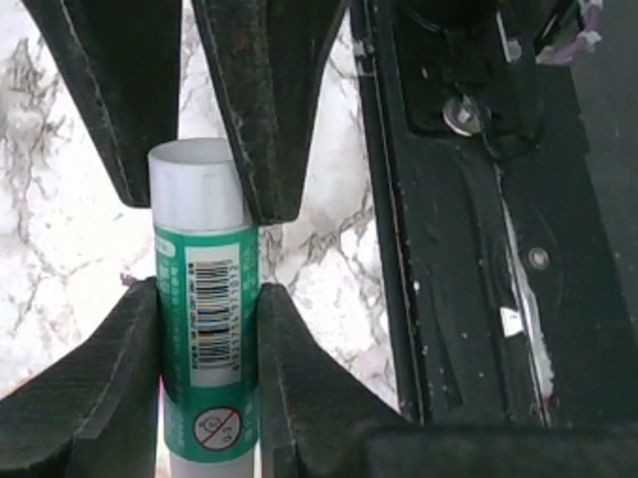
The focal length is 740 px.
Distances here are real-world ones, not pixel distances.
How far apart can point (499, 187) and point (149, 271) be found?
8.39 inches

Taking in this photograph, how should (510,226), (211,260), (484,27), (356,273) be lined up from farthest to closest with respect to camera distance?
(484,27)
(510,226)
(356,273)
(211,260)

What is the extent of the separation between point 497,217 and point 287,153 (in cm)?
33.9

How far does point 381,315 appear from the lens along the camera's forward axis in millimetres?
408

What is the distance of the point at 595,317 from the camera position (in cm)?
43.1

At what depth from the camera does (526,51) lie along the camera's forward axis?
493 millimetres

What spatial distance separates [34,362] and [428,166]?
0.25 meters

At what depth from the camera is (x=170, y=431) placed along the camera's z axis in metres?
0.14

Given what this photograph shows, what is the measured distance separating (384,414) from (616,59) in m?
0.49

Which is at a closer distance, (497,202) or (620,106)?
(497,202)

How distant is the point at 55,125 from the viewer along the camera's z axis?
414 millimetres

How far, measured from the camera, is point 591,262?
17.49 inches

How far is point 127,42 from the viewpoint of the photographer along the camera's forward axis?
11.9 cm

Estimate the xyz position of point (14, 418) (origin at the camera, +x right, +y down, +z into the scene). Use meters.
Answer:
(-0.034, 0.020, 0.079)

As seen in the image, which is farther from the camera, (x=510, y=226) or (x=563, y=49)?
(x=563, y=49)

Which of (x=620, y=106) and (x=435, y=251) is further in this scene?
(x=620, y=106)

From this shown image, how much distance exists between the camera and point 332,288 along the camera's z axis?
1.342 feet

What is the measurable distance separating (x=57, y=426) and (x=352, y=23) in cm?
44.1

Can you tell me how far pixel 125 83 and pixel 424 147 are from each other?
1.145 feet

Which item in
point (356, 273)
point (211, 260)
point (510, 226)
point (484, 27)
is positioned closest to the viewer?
point (211, 260)

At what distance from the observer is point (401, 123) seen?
0.46 m

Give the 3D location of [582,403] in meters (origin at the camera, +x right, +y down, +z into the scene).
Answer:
(0.139, 0.087, 0.409)

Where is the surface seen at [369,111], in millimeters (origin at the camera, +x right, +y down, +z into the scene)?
(31, -79, 459)
